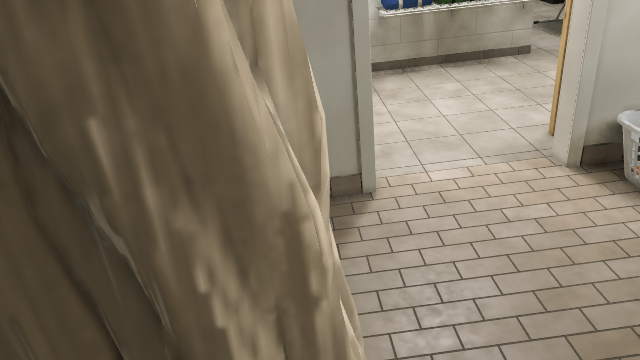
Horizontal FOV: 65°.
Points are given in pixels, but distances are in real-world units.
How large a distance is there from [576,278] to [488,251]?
0.984 feet

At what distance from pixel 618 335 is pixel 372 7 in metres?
2.932

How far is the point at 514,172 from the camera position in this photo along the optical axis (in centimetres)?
234.6

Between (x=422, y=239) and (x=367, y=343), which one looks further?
(x=422, y=239)

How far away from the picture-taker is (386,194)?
2.275m

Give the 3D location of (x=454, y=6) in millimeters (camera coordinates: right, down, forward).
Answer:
(938, -1210, 3478)

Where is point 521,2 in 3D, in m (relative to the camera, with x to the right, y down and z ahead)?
(1.550, -1.366, 3.837)

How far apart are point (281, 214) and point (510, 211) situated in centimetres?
202.1

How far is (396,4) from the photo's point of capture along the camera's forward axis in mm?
3480

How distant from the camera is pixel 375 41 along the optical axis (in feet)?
12.708

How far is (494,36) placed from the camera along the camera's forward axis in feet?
12.930

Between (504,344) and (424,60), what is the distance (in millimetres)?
2907

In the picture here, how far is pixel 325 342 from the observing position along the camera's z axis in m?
0.260

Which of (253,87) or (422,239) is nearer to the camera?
(253,87)

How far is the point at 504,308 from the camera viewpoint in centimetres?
158.3

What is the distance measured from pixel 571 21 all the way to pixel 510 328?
139.7 cm

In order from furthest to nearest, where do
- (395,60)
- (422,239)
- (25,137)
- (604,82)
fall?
(395,60), (604,82), (422,239), (25,137)

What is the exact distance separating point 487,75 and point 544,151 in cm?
130.1

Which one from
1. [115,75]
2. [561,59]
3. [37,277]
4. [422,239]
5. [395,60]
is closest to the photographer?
[115,75]

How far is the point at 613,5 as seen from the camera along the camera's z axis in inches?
79.29

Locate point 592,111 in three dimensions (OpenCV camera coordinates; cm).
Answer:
(121.7, -30.6, 222.7)

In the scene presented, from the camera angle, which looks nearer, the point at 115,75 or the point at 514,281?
the point at 115,75

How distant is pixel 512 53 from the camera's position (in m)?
4.011
